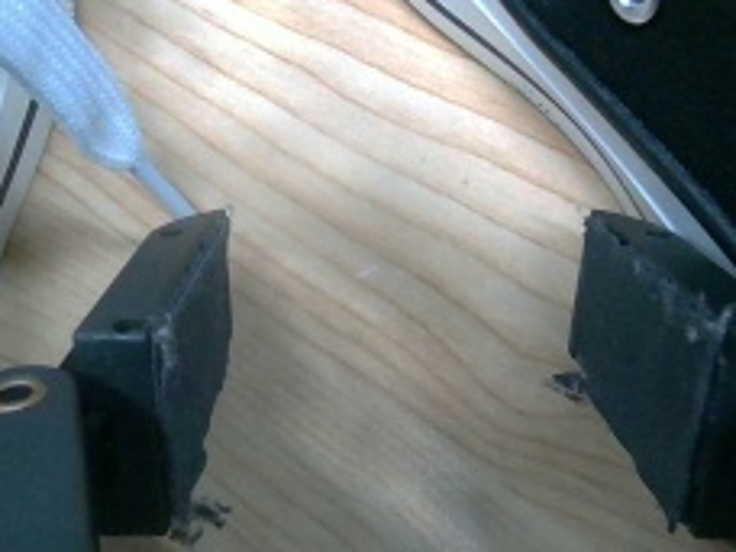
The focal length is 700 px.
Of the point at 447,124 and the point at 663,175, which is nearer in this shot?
the point at 663,175

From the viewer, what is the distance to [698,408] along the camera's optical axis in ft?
0.22

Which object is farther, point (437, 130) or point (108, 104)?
point (437, 130)

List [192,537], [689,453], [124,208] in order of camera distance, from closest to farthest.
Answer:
[689,453], [192,537], [124,208]

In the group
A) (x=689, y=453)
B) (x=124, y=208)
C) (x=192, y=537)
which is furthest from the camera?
(x=124, y=208)

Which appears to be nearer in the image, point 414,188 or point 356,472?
point 356,472

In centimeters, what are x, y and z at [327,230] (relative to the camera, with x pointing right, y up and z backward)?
(-0.7, 0.8, -11.9)

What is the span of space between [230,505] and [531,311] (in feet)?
0.18

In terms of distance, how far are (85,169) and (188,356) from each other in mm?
64

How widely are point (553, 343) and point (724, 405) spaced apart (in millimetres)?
45

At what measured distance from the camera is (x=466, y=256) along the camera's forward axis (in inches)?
4.63

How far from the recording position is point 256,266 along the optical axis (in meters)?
0.12

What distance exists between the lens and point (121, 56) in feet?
0.45

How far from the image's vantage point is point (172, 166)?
4.89 inches

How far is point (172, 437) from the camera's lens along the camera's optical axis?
0.231ft

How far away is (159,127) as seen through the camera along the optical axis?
12.8 centimetres

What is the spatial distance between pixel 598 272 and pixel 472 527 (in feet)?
0.13

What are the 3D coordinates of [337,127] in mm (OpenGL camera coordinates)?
(-6, 28, -129)

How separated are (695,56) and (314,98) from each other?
73 millimetres

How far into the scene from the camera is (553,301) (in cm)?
11.4

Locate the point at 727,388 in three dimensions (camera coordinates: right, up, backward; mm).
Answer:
(33, -10, -66)

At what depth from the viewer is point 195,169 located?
124mm

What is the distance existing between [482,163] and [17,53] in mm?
80
